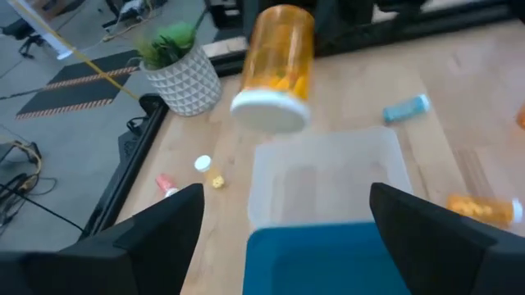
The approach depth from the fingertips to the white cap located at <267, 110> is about 42 mm.
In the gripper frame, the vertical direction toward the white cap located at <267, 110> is up.
